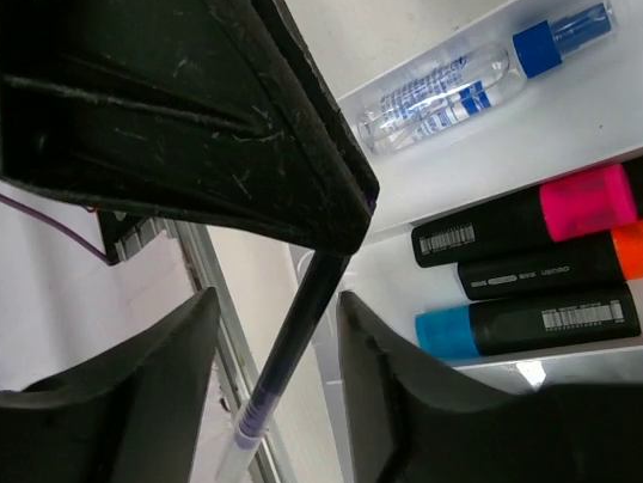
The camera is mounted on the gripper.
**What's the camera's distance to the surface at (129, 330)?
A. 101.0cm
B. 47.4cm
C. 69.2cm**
B.

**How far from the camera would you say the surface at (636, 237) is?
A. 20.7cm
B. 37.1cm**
A.

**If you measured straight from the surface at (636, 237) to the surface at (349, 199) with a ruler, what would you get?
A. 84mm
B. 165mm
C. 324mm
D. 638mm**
B.

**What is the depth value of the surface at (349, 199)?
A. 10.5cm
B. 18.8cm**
A.

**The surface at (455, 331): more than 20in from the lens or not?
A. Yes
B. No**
B.

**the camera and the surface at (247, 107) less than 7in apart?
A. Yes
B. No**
A.

